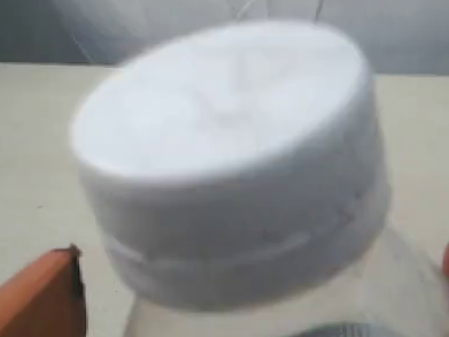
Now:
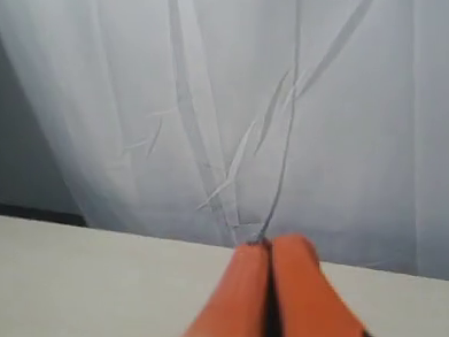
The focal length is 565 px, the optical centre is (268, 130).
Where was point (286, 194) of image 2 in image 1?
[331, 2]
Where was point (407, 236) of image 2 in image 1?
out of view
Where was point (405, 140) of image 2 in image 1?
out of view
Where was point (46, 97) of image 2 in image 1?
out of view
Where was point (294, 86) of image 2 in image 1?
out of view
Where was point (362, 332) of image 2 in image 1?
on the gripper
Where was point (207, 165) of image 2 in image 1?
out of view
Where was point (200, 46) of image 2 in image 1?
out of view
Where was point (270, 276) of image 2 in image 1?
on the gripper
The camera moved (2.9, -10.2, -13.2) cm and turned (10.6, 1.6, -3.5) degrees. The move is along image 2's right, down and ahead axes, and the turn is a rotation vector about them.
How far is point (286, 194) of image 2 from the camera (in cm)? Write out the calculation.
Match in image 1: (331, 2)
Lens distortion: small
With the camera's turn undone = (331, 2) rotated by (-10.6, -1.6, 3.5) degrees = (318, 112)
Parallax in y = 112 − 194 = -82 px
Pixels from centre = 112 − 130 = -18 px
Depth = (focal length × move down − pixels from centre × move ahead) / parallax = (565 × (-10.2) − (-18) × (-13.2)) / (-82) = (-5763 − 237.6) / (-82) = -6000.6 / (-82) = 73.2 cm
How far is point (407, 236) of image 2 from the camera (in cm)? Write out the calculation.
Match in image 1: out of view, so can't triangulate
Depth by eye ≈ 68.7 cm
